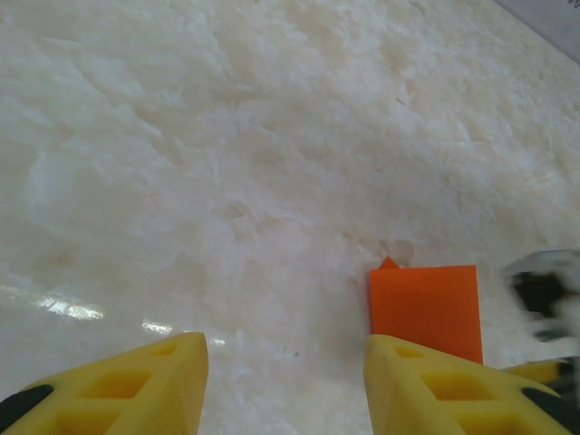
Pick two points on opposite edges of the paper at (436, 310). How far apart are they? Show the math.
True size ≈ 7.5 cm
Edge pixels: (369, 304), (478, 314)
Size in the image = √((478 - 369)² + (314 - 304)²) = 109 px
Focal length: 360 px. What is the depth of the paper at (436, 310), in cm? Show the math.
Distance from the camera = focal length × true size / size in the image = 360 × 7.5 / 109 = 24.8 cm
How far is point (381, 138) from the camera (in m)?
0.337
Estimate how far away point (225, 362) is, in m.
0.227
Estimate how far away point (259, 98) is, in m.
0.291
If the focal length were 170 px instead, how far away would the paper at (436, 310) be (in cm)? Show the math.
Distance from the camera = focal length × true size / size in the image = 170 × 7.5 / 109 = 11.7 cm
